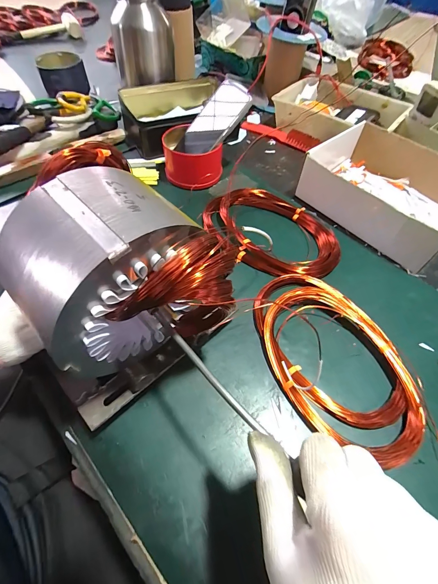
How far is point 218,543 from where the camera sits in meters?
0.368

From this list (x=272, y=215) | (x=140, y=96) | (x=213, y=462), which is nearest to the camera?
(x=213, y=462)

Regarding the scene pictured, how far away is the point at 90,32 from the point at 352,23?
860 mm

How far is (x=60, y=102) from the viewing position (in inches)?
21.94

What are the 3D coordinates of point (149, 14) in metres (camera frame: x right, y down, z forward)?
(-0.130, -0.521, 0.547)

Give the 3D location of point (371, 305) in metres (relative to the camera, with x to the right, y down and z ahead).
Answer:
(0.209, 0.019, 0.400)

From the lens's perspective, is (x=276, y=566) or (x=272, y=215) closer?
(x=276, y=566)

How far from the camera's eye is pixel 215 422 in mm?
309

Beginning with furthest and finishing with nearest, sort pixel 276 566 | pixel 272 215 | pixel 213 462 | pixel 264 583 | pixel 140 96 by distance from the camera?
pixel 140 96
pixel 272 215
pixel 264 583
pixel 213 462
pixel 276 566

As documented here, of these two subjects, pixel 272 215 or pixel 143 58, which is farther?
pixel 143 58

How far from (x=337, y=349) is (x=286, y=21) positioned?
72.4 cm

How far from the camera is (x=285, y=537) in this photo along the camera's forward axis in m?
0.150

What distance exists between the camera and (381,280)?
424mm

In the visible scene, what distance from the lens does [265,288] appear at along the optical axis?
1.297 feet

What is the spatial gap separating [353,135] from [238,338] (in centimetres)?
44.1

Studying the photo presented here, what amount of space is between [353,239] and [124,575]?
574mm

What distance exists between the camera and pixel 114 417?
0.306 meters

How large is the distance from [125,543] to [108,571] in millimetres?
192

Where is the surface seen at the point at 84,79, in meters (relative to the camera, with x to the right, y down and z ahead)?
(-0.306, -0.484, 0.662)

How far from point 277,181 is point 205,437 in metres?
0.467

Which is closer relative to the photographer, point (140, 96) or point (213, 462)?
point (213, 462)

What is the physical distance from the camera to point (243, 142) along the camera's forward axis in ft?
2.116

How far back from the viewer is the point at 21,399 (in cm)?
45.6
